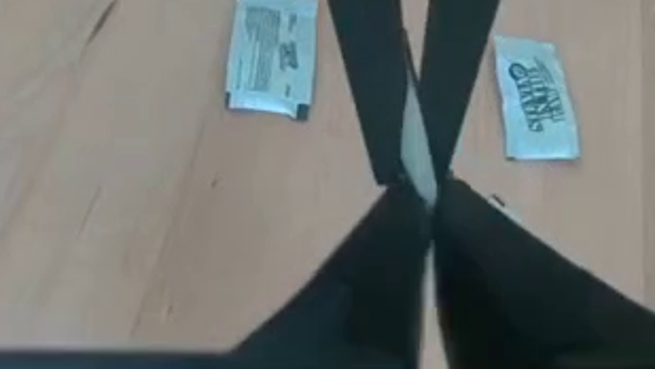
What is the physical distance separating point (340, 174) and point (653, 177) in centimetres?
14.4

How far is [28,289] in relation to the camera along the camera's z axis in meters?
0.233

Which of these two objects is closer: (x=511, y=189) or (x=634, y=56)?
(x=511, y=189)

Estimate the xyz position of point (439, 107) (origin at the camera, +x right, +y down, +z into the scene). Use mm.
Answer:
(17, -12, 106)

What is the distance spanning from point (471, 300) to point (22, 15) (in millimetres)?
245

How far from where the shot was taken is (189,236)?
25.1 centimetres

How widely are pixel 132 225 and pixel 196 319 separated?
4.0 centimetres

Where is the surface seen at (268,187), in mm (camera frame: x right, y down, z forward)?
(-22, 1, 264)

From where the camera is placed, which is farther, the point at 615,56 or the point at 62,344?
the point at 615,56

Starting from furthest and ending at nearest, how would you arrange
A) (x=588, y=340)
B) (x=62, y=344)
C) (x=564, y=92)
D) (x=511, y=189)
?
(x=564, y=92), (x=511, y=189), (x=62, y=344), (x=588, y=340)

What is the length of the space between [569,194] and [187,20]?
176 mm

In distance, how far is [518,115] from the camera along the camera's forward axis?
0.977ft

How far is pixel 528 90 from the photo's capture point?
11.92 inches

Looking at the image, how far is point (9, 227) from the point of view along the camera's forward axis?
0.783ft

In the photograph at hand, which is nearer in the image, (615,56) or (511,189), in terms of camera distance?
(511,189)

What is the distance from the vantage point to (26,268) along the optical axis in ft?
0.772

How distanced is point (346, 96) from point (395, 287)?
22.0 centimetres

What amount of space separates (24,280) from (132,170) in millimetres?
51

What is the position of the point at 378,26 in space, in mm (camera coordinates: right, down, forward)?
(8, -24, 103)

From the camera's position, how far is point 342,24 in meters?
0.104

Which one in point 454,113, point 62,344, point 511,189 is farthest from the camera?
point 511,189

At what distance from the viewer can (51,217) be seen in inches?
9.55

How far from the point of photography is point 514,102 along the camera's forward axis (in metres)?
0.299
